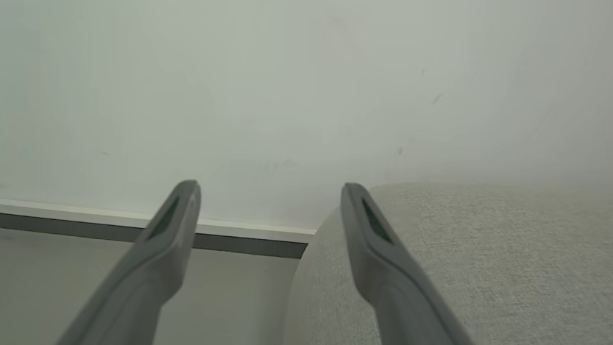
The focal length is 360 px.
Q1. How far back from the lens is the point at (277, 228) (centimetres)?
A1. 65.9 cm or so.

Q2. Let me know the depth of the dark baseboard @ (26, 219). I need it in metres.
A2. Close to 0.625 m.

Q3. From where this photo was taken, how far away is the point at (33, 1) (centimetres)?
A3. Estimated at 44.1 cm.

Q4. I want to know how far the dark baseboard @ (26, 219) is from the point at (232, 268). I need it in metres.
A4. About 0.401 m.

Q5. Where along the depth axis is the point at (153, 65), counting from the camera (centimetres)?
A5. The depth is 49.6 cm.

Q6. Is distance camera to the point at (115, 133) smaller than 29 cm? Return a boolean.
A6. false

